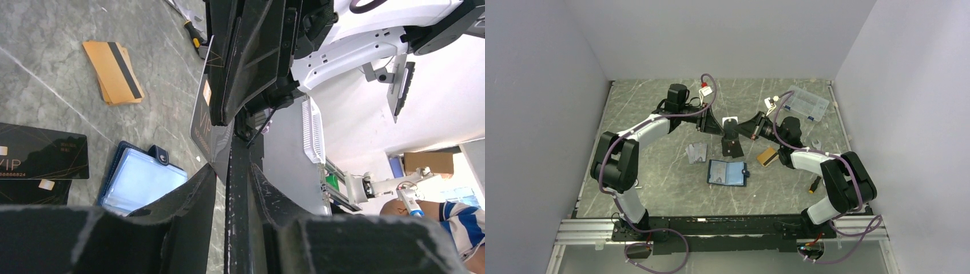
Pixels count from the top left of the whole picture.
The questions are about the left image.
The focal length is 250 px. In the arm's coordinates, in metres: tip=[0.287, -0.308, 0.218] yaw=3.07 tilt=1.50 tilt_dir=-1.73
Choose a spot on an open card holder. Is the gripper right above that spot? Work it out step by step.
Open card holder: pixel (141, 181)
Going straight down, the gripper lands at: (87, 219)
Offset right in the picture ≈ 0.040 m
Offset up in the picture ≈ 0.052 m
Picture right, in the arm's axes = (cos(yaw), sin(yaw)) = (cos(3.07), sin(3.07)) = (-0.997, 0.072)
Picture up, in the arm's axes = (-sin(yaw), cos(yaw)) = (-0.072, -0.997)
Move = offset right × picture right + offset up × picture up = 0.040 × (-0.997, 0.072) + 0.052 × (-0.072, -0.997) = (-0.044, -0.049) m
Target = tip + move = (0.287, -0.308) + (-0.044, -0.049) = (0.243, -0.357) m
Length of the move = √((-0.044)² + (-0.049)²) = 0.066 m
Lined up (within 0.02 m)? 0.066 ≥ 0.02, so no
